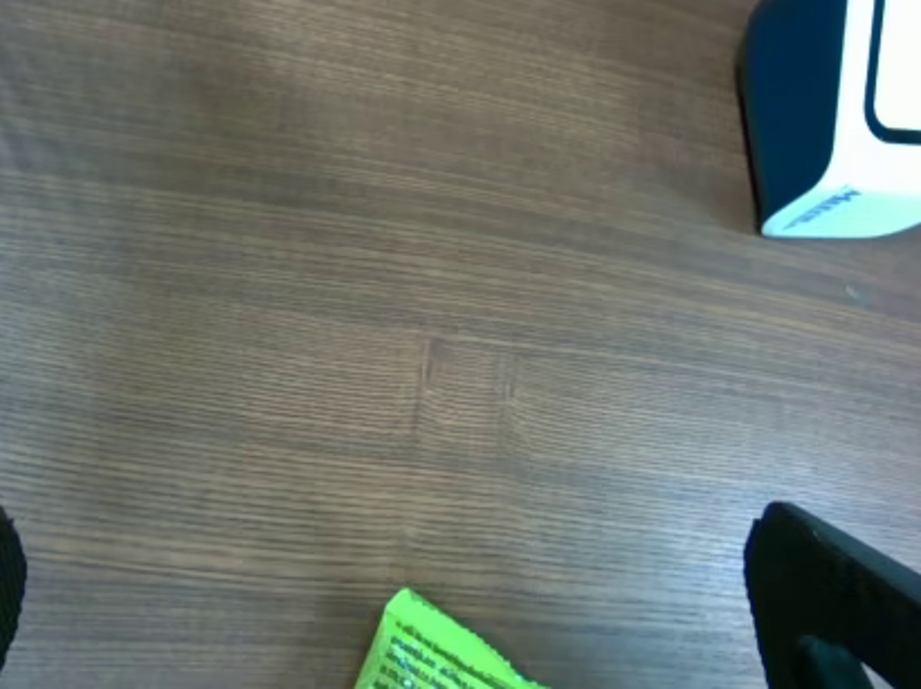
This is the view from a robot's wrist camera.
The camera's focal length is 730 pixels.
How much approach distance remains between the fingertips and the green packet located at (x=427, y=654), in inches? 4.1 in along the approach axis.
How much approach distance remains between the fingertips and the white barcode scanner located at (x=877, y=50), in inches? 9.1 in along the approach axis.
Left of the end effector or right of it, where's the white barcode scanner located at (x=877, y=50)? Right.
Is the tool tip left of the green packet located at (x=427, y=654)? Yes.
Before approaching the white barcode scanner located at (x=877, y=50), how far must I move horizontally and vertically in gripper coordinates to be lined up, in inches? Move 7.7 in right and 1.2 in up.
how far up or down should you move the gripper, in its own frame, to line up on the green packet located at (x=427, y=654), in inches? It's 6.3 in down.
